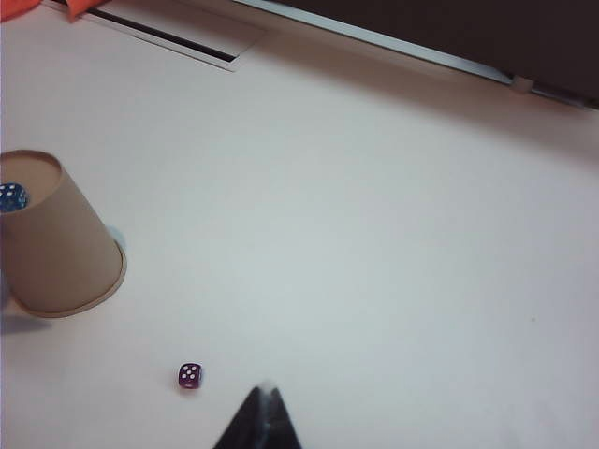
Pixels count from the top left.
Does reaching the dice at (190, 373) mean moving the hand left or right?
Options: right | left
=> left
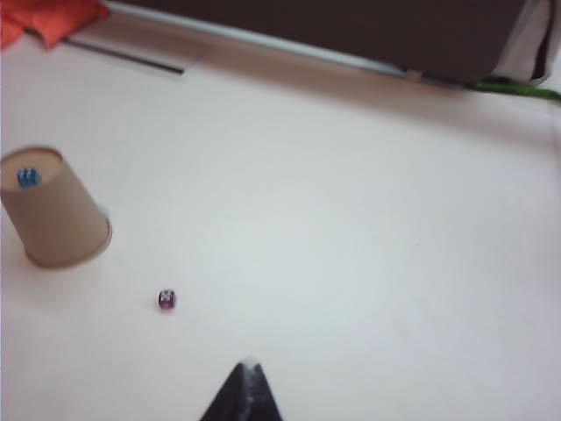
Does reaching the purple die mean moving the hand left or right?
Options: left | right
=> left
